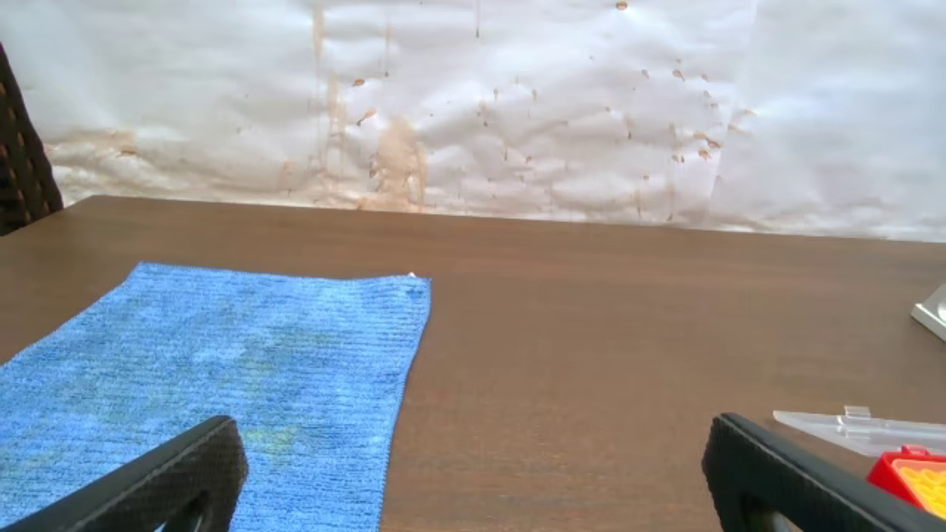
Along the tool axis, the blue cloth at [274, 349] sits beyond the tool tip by 23 cm.
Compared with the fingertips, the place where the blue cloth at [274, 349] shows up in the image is higher.
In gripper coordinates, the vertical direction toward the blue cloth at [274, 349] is down.
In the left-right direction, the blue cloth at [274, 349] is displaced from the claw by 17 cm left.
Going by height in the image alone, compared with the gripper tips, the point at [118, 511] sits lower.
